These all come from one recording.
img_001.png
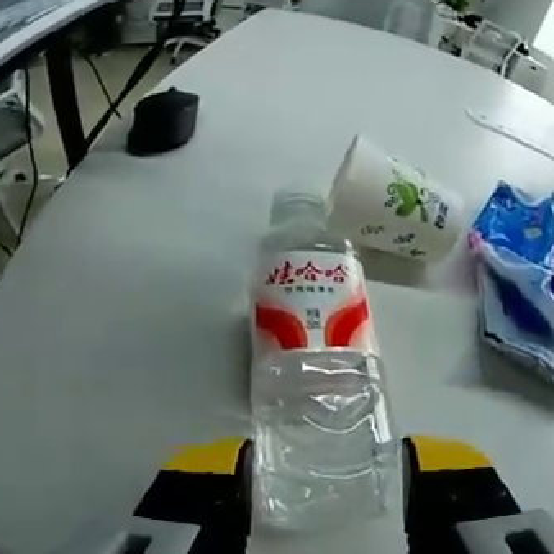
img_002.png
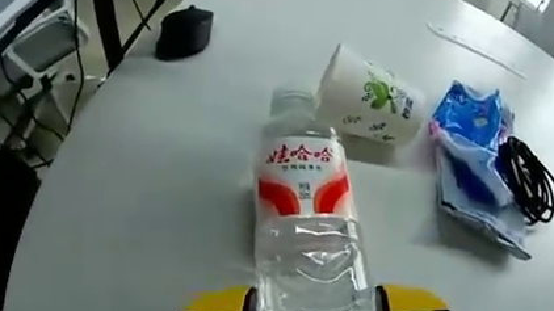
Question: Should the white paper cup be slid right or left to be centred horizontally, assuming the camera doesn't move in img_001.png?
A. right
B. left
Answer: B

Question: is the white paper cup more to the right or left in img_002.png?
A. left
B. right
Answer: B

